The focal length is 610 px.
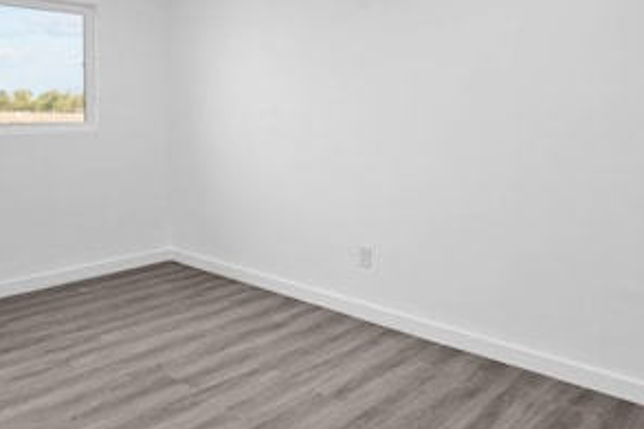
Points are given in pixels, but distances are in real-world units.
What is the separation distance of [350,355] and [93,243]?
2273 millimetres

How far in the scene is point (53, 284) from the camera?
440 centimetres

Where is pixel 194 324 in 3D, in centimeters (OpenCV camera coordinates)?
(-80, 66, 383)

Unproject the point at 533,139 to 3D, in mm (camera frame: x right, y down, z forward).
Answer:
(1031, -403, 3317)

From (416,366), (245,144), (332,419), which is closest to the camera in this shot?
(332,419)

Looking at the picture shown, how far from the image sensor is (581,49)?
122 inches

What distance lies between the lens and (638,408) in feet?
10.4

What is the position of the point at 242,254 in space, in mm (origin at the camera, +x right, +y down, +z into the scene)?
(-633, 287, 4782)

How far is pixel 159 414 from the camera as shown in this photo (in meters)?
2.76

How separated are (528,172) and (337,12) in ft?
5.02

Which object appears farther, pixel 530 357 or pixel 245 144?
pixel 245 144

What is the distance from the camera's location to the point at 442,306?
3.79 m

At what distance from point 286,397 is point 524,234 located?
1459 millimetres

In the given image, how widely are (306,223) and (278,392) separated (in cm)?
149

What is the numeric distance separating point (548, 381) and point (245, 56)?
109 inches

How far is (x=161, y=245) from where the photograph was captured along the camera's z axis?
205 inches

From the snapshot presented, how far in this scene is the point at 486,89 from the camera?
11.2 ft

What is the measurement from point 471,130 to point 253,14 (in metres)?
1.86

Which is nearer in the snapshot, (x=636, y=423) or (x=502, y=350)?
(x=636, y=423)

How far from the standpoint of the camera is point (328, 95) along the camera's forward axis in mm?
4063

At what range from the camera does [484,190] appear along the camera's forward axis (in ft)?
11.5

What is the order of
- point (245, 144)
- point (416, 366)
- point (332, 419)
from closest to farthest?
point (332, 419), point (416, 366), point (245, 144)
